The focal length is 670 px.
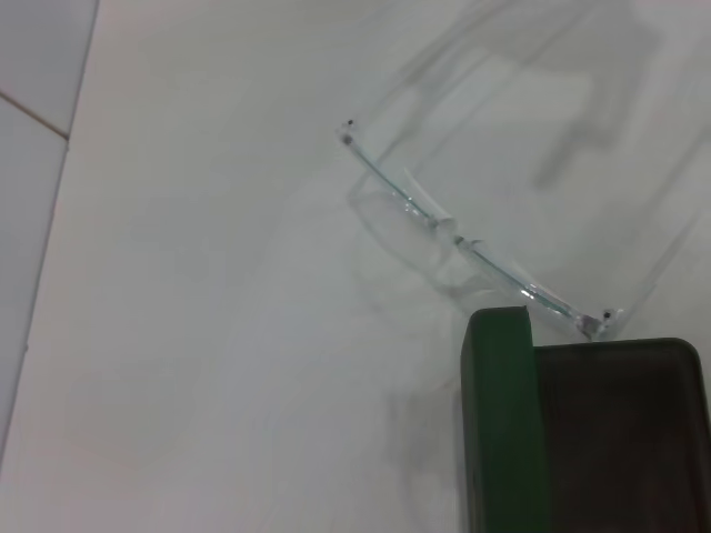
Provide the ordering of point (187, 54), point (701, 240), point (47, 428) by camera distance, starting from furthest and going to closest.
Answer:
point (187, 54)
point (47, 428)
point (701, 240)

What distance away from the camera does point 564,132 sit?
0.298 metres

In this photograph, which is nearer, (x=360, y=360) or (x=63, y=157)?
(x=360, y=360)

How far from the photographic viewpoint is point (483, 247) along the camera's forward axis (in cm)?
29.6

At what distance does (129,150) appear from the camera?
0.411 meters

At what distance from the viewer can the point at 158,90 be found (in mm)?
419

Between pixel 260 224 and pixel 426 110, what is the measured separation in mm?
102

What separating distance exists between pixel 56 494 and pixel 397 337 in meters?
0.198

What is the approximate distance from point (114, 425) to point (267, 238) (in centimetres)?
12.4

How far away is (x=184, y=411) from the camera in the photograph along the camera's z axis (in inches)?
13.13

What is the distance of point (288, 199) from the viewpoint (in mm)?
351

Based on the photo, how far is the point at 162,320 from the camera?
1.175 ft

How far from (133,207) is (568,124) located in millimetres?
242

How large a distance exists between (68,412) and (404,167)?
22.0 centimetres

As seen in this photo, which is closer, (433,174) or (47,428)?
(433,174)

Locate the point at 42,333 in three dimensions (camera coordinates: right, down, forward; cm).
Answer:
(-17.4, 3.6, 38.9)

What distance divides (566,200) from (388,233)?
0.264 ft

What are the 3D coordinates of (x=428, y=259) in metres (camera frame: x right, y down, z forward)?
(0.036, -0.005, 0.306)

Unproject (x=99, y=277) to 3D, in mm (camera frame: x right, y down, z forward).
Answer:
(-141, 4, 387)

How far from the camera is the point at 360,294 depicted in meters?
0.314

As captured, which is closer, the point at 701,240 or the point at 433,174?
the point at 701,240

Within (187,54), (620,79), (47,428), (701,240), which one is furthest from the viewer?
(187,54)

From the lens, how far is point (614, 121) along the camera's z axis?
0.290 metres
